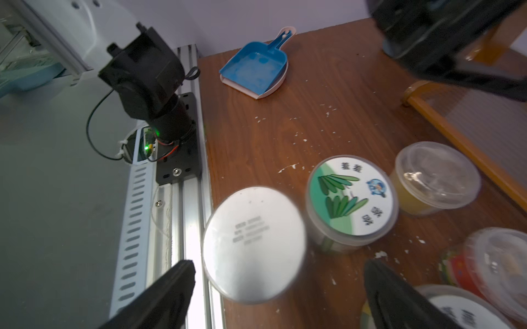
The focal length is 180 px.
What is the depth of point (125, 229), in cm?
26.5
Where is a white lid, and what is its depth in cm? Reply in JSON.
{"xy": [254, 242], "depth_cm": 14.5}
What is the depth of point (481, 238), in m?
0.18
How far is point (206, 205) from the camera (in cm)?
27.8
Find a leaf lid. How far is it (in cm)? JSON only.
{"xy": [350, 196], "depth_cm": 18.0}
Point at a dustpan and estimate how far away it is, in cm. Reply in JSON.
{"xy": [254, 68], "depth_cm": 43.4}
